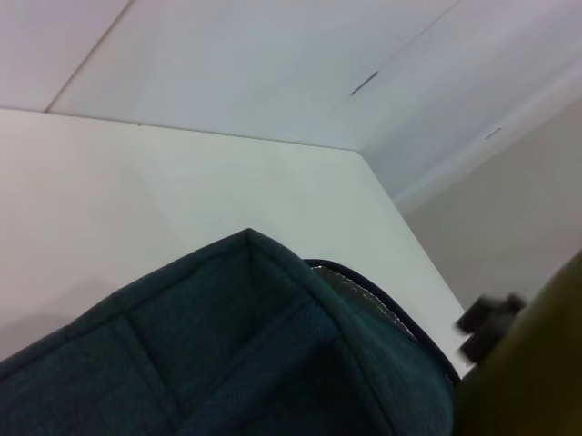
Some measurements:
**How far away does the point at (260, 130) sit from the point where this was shot? Roughly is fine. Write numbers in words.**
Six hundred sixty-three millimetres

**Is the point at (559, 197) further away from the camera than the point at (181, 102)?**
Yes

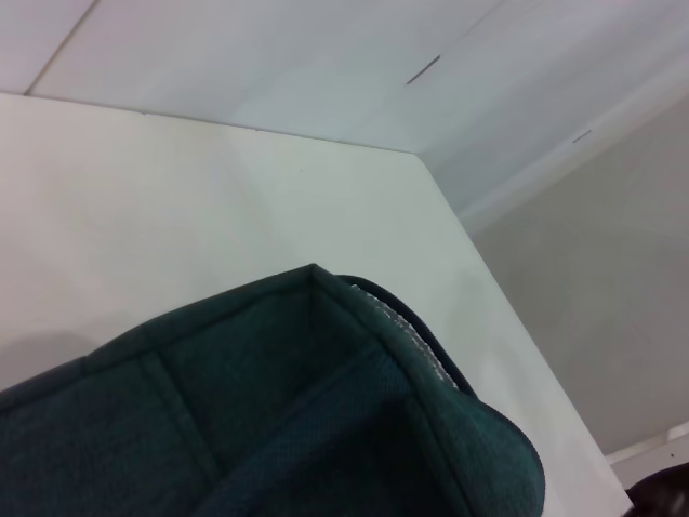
**How far away does the point at (524, 17) sit from the point where this was shot? Roughly is fine. Write numbers in words.**
Six hundred sixty-seven millimetres

